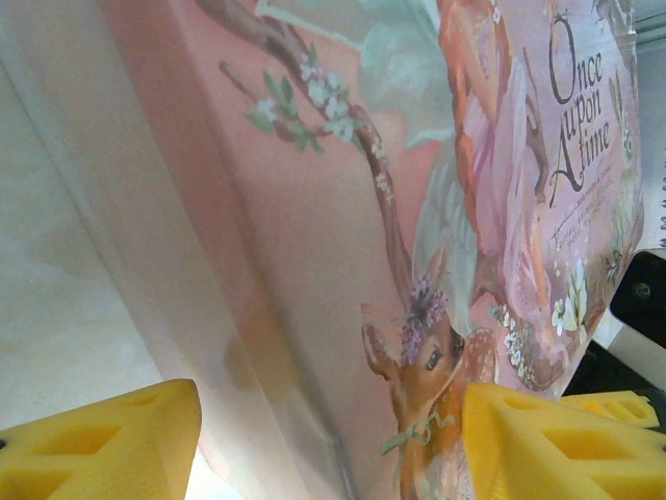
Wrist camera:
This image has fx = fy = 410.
<question>distance camera the surface at <643, 128>
Use inches. A rough figure will do.</question>
<answer>25 inches</answer>
<question>Could you work out the distance between the surface at <643, 128> and the pink box at <312, 260>? Use inches. A rough figure will do.</question>
<answer>31 inches</answer>
<question>What's the depth to the surface at <76, 400>? Use inches. A rough figure will do.</question>
<answer>4 inches</answer>
<question>Along the viewing direction, how far away is the surface at <126, 342>? Use inches. A rough figure will do.</question>
<answer>5 inches</answer>
<question>Roughly how much farther back than the surface at <343, 321> is the surface at <583, 363>? Use inches. A rough figure will do.</question>
<answer>6 inches</answer>
